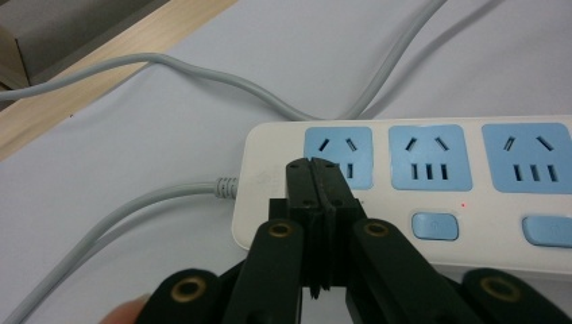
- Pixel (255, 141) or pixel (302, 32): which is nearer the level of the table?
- Pixel (302, 32).
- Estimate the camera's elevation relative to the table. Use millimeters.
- Approx. 164 mm.
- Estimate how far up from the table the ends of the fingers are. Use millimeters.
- Approx. 58 mm.
